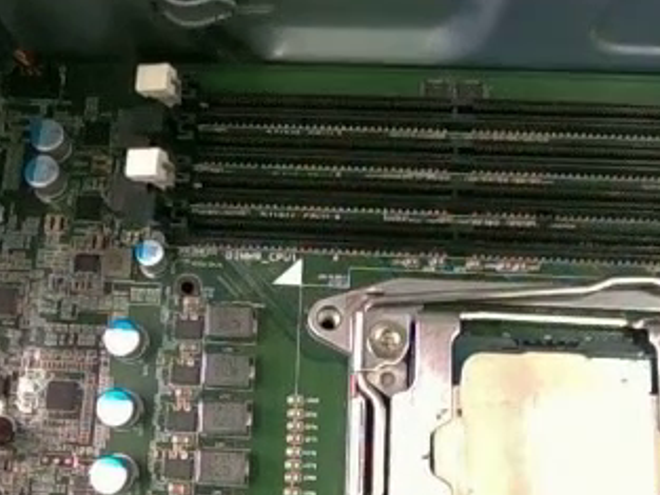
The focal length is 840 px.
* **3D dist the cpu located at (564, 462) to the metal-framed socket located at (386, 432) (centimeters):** 3.6
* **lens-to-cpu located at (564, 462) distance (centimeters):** 17.5
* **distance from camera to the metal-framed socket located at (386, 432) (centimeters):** 17.8
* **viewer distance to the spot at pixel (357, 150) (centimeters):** 19.8
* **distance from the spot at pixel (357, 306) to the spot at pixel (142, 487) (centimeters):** 6.2
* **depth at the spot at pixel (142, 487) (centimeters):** 17.8
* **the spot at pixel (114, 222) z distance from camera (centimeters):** 19.3
